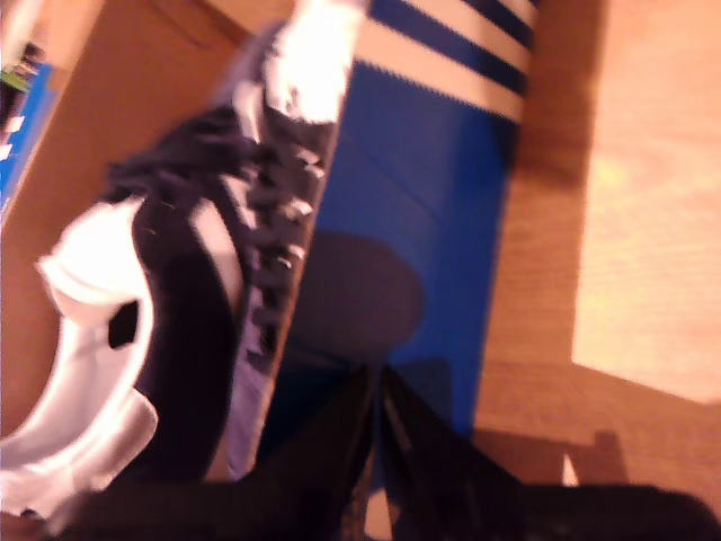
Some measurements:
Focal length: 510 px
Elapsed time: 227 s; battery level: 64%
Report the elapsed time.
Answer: The elapsed time is 227 s.
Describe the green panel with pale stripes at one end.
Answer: The striped panel is blue, not green.
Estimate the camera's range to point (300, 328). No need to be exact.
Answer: 13 cm
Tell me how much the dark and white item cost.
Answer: I can't tell its price from the photo.
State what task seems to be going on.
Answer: The gripper seems to be handling or packing a dark and white item in or beside a blue shoebox-like box.
